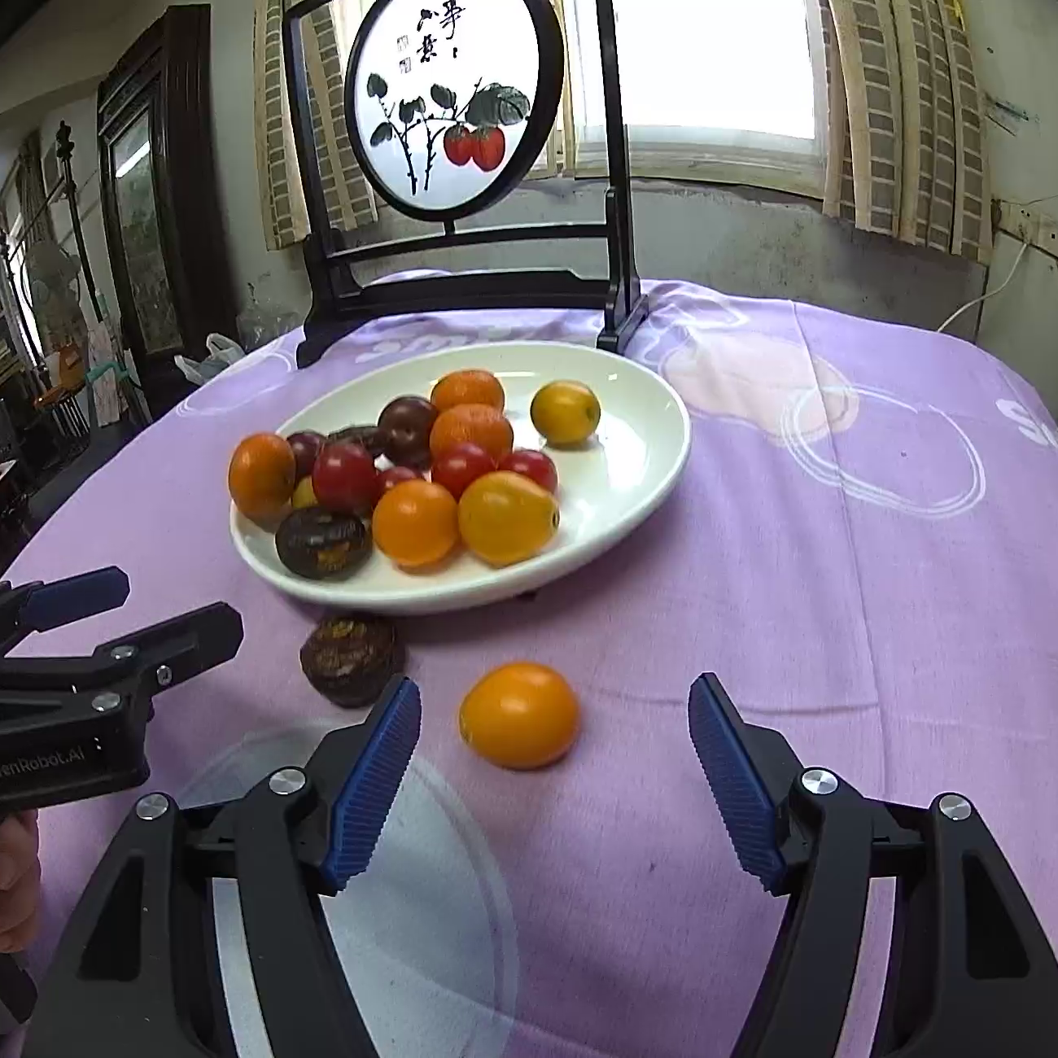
Prompt: Does the dark mangosteen seen at <351, 656> sit sideways between the orange fruit seen at <519, 714> and the image's left edge?
Response: Yes

Prompt: Tapping the dark mangosteen seen at <351, 656> on its left side as the camera sees it: will that move the dark mangosteen seen at <351, 656> away from the orange fruit seen at <519, 714>?
Response: No

